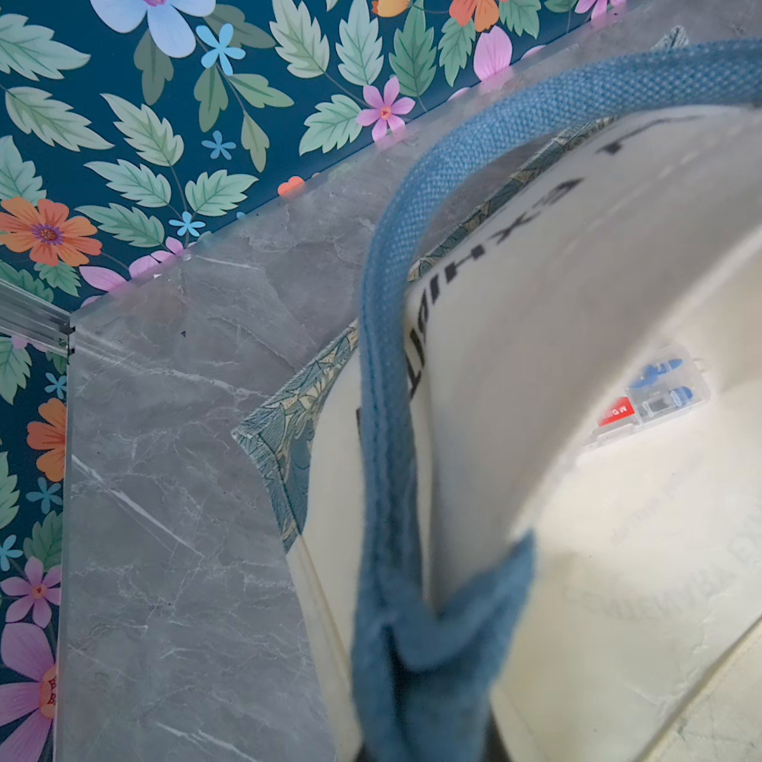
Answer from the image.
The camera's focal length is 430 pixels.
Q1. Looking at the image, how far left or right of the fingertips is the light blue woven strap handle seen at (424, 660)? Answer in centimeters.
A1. 0.3 cm to the left, approximately.

